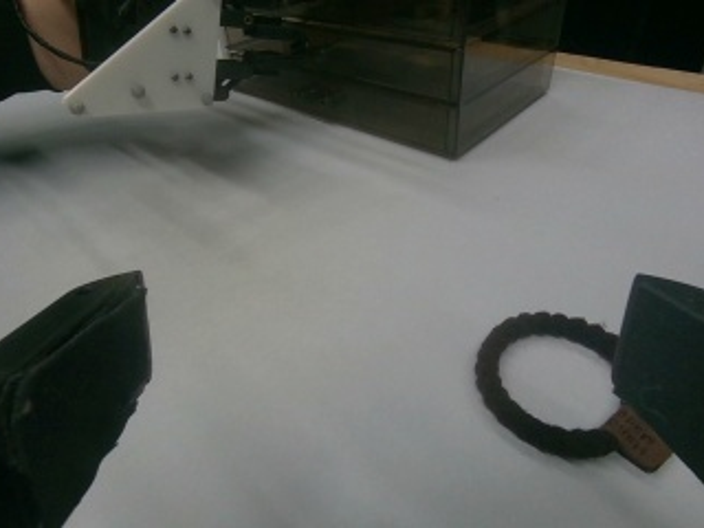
**Question:** Would you say the spot at 304,291 sits under 12 cm away from the camera? (Y/N)
**Answer:** N

**Question:** Would you say the spot at 324,40 sits under 15 cm away from the camera? (Y/N)
**Answer:** N

**Question:** Would you say the spot at 368,379 sits under 10 cm away from the camera? (Y/N)
**Answer:** N

**Question:** Would you say the spot at 31,78 sits under 20 cm away from the camera? (Y/N)
**Answer:** N

**Question:** Would you say the spot at 643,82 sits under 26 cm away from the camera? (Y/N)
**Answer:** N

**Question:** Would you say the spot at 533,474 sits under 7 cm away from the camera? (Y/N)
**Answer:** N

